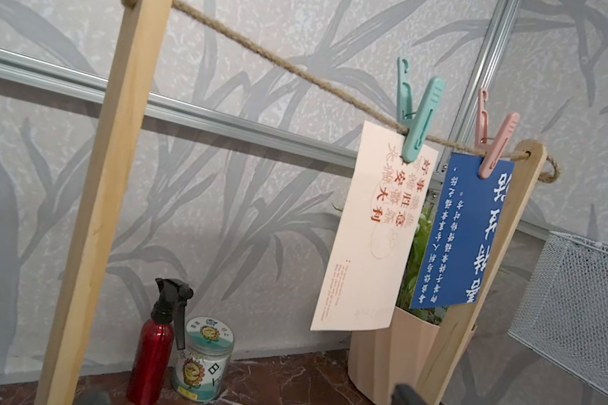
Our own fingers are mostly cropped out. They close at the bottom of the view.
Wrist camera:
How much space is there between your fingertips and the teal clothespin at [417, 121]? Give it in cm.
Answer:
About 23.6 cm.
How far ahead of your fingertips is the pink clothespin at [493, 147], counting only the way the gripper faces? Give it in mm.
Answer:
260 mm ahead.
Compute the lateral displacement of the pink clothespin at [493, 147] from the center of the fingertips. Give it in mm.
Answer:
From here, 219 mm to the right.
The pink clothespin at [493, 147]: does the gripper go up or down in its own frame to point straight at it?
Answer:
The gripper should go down.
